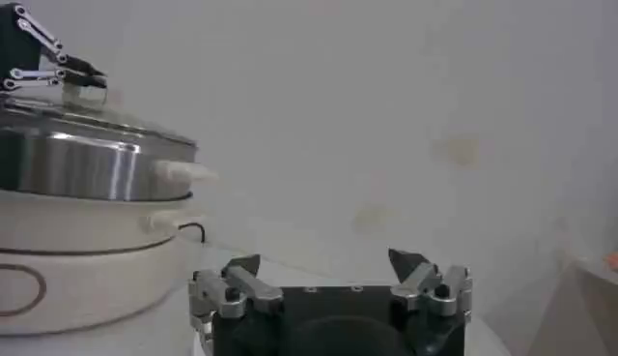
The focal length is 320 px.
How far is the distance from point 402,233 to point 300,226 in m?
0.215

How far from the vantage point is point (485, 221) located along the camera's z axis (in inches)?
24.26

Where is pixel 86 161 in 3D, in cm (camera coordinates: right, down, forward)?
(-22.6, -2.2, 31.2)

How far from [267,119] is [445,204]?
41.4cm

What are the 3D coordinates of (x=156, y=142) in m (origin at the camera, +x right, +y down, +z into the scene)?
(-0.179, -0.046, 0.362)

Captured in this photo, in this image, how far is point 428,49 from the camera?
0.628m

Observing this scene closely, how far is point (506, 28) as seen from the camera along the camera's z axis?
59.8 cm

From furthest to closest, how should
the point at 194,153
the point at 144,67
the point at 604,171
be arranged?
the point at 144,67 → the point at 604,171 → the point at 194,153

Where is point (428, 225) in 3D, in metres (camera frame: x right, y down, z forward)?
(0.236, 0.087, 0.636)

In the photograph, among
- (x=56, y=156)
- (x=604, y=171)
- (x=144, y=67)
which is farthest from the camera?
(x=144, y=67)

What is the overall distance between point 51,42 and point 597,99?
0.851 m

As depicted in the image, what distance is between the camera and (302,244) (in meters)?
0.694

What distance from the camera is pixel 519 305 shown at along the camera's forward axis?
0.608 meters

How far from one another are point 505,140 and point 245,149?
53.5 centimetres

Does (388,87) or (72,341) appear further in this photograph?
(388,87)

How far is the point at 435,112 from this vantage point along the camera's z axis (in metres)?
0.628

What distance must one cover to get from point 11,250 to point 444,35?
0.734 m

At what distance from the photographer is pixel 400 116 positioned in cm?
64.1

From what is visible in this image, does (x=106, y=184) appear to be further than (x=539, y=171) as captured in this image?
No

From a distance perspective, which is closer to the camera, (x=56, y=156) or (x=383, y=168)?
(x=56, y=156)

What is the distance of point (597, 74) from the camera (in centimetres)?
57.0

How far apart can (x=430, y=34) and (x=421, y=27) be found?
2.2 centimetres

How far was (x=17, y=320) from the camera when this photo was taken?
30.7 cm
